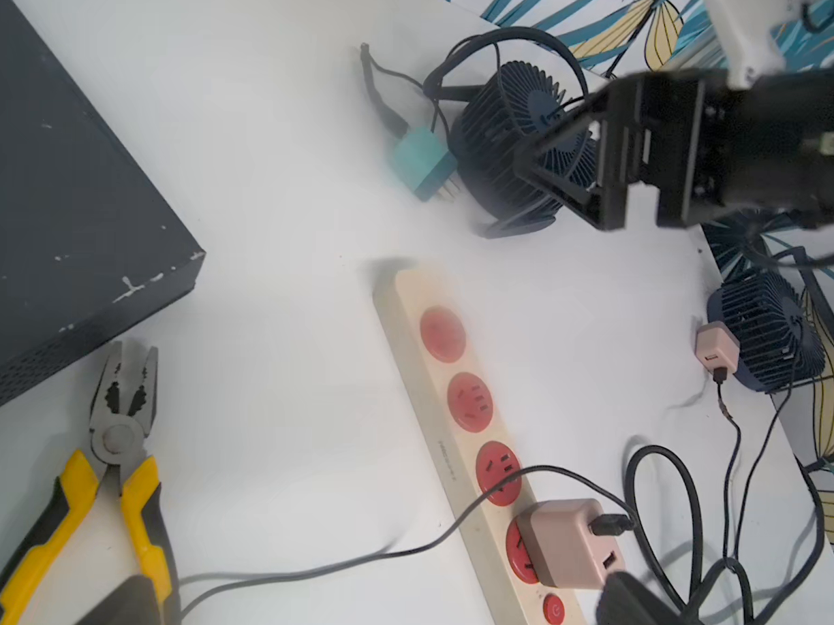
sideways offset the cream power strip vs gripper Right by 0.065 meters
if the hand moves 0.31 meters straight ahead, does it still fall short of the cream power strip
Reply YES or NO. NO
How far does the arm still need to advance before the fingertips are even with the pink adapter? 0.115 meters
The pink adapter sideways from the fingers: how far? Right by 0.106 meters
